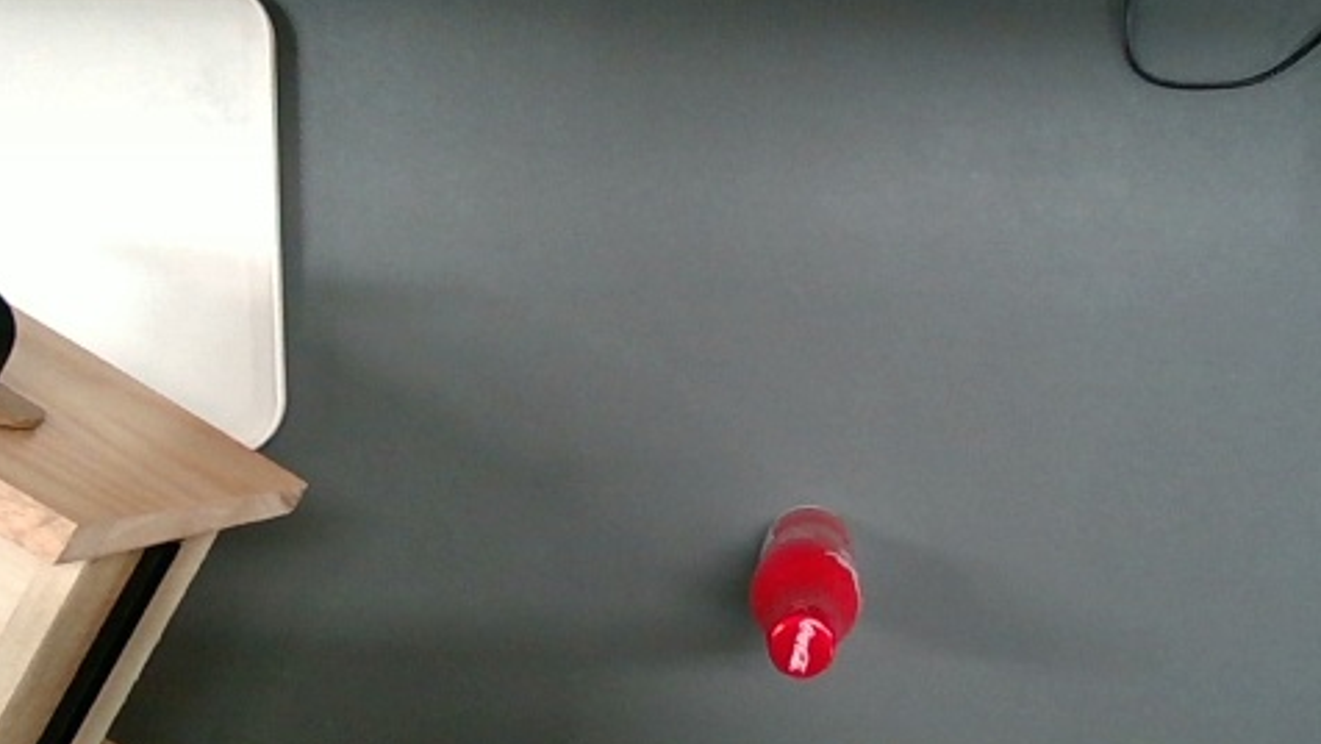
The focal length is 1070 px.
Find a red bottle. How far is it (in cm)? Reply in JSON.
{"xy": [803, 589], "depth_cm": 46.3}
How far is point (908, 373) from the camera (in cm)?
60.2
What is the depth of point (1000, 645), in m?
0.615
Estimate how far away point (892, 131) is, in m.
0.589
